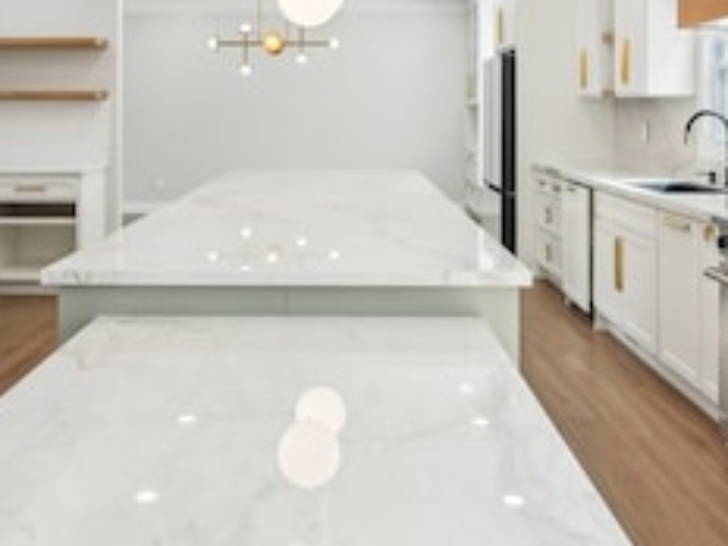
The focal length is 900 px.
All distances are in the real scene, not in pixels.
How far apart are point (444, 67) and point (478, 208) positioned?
184 centimetres

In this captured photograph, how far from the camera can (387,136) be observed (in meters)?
9.70

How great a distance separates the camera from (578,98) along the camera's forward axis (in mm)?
6239

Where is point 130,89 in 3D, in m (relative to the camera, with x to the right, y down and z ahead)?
(-2.59, -2.05, 9.68)

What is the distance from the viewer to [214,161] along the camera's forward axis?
385 inches

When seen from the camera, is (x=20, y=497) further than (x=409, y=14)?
No

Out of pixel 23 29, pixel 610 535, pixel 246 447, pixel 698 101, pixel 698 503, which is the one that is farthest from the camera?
pixel 23 29

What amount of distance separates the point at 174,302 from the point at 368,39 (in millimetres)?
8069

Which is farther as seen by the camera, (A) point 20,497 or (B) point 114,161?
(B) point 114,161

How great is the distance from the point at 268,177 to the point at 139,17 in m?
5.98

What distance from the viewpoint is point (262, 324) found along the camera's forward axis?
1.82m

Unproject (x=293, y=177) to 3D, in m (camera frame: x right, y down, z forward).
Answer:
(-0.36, -0.49, 4.45)

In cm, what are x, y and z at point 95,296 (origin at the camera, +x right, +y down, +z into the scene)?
(-59, 4, 196)

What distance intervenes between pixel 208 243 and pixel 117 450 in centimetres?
113

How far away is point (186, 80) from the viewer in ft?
31.6

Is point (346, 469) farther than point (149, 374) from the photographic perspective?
No

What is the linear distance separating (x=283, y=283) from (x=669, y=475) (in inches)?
79.0

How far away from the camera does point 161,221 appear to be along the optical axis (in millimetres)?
2668

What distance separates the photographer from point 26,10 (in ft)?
19.7

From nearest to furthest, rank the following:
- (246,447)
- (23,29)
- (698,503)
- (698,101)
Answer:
(246,447)
(698,503)
(698,101)
(23,29)

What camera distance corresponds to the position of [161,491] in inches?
41.1

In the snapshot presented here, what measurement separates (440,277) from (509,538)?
37.4 inches

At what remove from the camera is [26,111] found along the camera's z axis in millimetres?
6081
